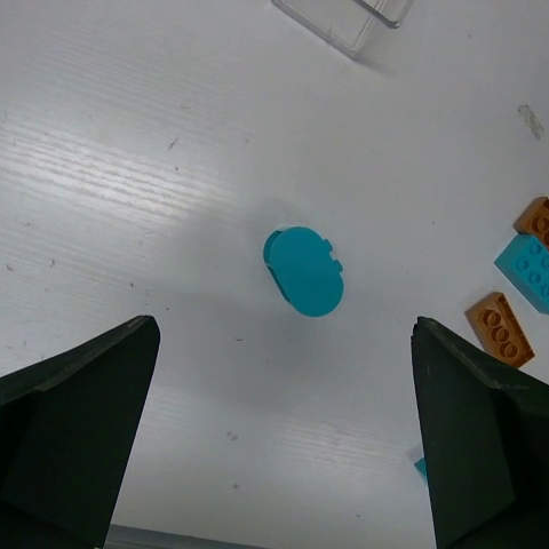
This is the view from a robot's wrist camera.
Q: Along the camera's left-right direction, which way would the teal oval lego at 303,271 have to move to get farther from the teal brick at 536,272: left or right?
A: left
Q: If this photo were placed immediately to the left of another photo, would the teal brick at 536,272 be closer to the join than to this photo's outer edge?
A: yes
